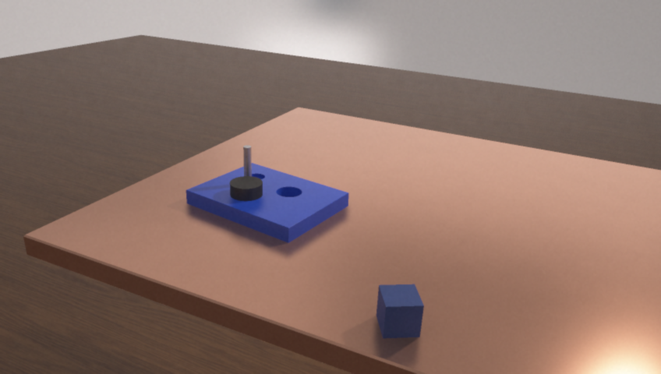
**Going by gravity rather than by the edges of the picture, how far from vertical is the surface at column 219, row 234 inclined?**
90 degrees

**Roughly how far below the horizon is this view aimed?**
23 degrees

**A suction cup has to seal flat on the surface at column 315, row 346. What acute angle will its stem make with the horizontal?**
0 degrees

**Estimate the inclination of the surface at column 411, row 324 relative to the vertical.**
0 degrees

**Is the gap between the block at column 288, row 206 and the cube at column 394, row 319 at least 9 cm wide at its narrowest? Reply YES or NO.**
YES

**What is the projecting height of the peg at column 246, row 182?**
2 cm

